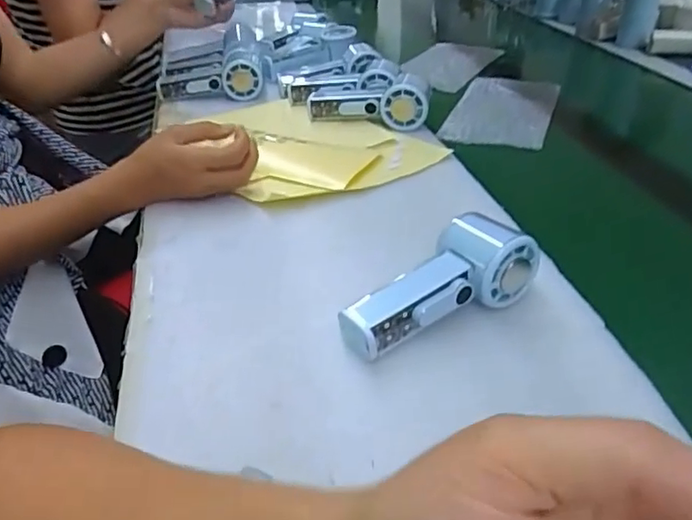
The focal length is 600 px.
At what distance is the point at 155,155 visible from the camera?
1.910 ft

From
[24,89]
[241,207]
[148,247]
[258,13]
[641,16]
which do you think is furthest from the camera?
[258,13]

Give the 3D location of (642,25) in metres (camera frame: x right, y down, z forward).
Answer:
(0.507, -0.402, 1.069)

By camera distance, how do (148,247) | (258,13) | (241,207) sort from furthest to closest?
(258,13)
(241,207)
(148,247)

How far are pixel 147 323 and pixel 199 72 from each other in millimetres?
544

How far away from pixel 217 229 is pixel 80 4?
0.734m

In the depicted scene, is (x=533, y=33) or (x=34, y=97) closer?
(x=34, y=97)

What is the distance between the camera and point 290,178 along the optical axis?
65.5 centimetres

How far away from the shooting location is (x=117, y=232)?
0.857 metres

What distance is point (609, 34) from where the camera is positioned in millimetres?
1146

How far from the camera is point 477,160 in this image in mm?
791

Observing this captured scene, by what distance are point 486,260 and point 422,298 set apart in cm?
5.7

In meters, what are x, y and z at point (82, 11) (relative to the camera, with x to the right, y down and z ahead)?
(-0.473, -0.446, 1.053)

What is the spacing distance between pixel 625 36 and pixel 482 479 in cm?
114.9

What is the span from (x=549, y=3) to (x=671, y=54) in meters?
0.336

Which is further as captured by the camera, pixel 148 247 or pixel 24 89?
pixel 24 89

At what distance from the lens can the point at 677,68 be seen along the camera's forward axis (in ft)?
3.311

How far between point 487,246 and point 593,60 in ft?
2.971

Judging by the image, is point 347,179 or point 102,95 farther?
point 102,95

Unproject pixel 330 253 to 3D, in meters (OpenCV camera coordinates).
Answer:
(-0.014, -0.006, 0.534)

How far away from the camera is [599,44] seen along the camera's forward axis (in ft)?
3.709

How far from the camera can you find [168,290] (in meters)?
0.493

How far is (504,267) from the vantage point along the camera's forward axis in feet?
1.470
